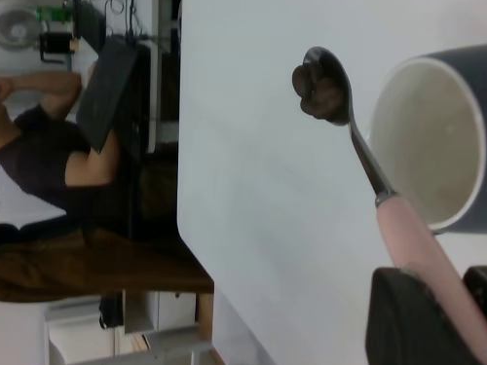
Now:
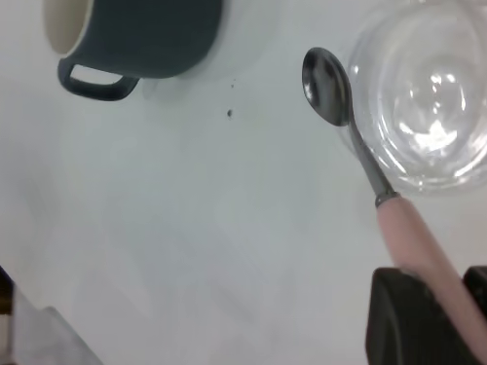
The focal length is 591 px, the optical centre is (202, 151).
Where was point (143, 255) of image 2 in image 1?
out of view
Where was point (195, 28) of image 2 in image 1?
out of view
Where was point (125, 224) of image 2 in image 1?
hidden
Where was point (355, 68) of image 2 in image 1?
out of view
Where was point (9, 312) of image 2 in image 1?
[204, 296]
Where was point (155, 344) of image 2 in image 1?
out of view
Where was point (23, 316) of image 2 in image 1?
[226, 314]
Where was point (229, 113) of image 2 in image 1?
out of view
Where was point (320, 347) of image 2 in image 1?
out of view
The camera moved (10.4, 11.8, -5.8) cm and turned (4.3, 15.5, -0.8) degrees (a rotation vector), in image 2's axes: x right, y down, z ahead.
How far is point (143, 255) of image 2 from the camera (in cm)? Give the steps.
Match in image 1: out of view, so can't triangulate
Depth by eye ≈ 45.3 cm
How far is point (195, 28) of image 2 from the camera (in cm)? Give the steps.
Match in image 1: out of view, so can't triangulate
Depth by eye ≈ 36.1 cm
